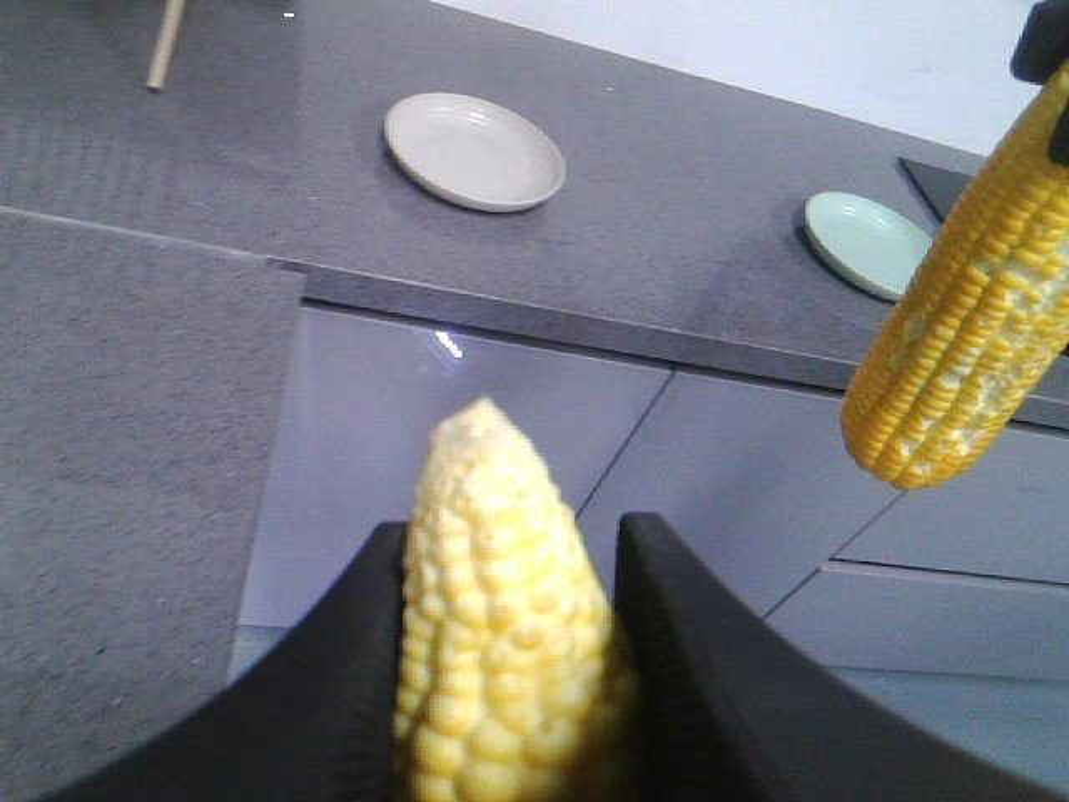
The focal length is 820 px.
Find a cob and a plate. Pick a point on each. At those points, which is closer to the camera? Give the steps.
Cob: at (518, 689), depth ≈ 8.2 cm
Plate: at (465, 149), depth ≈ 89.9 cm
Comparison: 8.2 < 89.9
Answer: cob
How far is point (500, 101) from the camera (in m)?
1.010
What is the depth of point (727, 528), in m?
1.088
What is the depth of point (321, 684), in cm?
7.6
